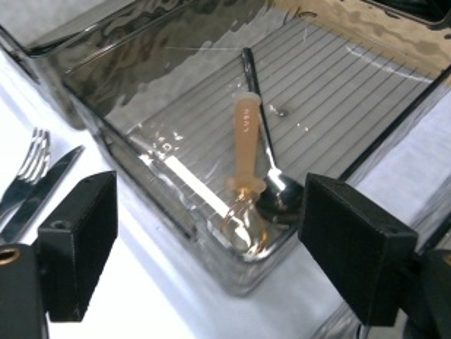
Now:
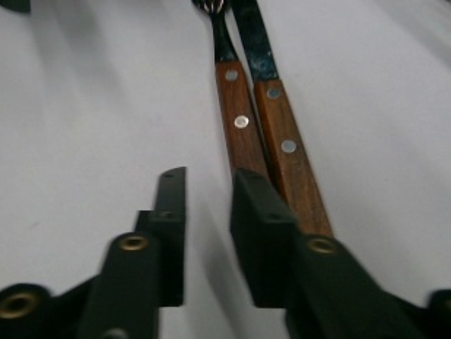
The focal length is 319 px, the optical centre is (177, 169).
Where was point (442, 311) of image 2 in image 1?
on the gripper
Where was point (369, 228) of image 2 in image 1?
out of view
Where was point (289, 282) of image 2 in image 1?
on the gripper
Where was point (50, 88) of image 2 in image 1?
out of view
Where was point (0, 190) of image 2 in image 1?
out of view
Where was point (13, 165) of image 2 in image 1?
out of view
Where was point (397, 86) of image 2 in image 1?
hidden
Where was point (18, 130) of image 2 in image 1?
out of view
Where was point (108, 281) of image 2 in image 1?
on the gripper
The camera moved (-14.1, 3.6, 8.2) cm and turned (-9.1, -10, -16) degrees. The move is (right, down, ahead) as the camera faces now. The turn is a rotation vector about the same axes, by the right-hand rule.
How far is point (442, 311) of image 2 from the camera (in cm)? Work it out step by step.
Match in image 1: it moves with the camera, so can't triangulate
Depth by eye ≈ 5.3 cm
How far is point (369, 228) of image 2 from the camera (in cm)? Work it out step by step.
Match in image 1: out of view, so can't triangulate
Depth by eye ≈ 11.9 cm
